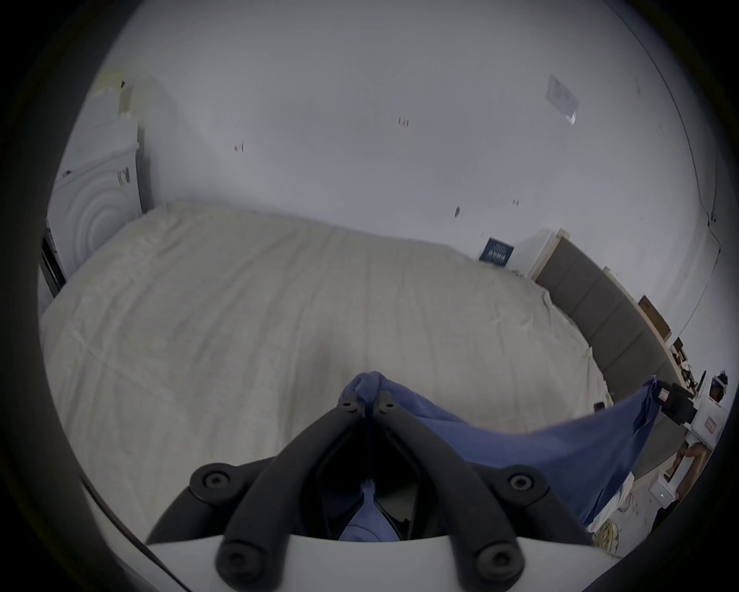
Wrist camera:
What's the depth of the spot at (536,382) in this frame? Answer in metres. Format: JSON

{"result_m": 0.441}

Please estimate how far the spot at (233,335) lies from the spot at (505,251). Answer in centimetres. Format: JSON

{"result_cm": 119.1}

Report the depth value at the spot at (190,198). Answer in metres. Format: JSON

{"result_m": 0.768}

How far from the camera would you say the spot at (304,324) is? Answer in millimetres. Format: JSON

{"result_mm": 422}

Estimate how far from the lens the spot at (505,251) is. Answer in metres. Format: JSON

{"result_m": 0.983}

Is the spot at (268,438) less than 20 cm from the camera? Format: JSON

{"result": false}

